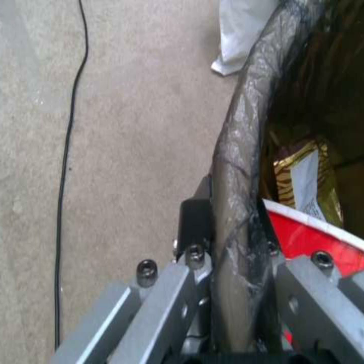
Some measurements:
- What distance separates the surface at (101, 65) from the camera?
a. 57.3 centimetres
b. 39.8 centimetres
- a. 57.3 centimetres
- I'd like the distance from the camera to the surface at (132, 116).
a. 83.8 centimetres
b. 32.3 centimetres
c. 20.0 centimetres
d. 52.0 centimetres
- d. 52.0 centimetres
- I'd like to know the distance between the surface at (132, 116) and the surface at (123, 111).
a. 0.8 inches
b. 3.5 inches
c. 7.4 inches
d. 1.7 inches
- a. 0.8 inches
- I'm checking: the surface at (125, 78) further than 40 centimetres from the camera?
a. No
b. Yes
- b. Yes
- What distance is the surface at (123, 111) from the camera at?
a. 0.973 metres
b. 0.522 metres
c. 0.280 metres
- b. 0.522 metres
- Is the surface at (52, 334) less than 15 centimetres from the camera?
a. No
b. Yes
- a. No
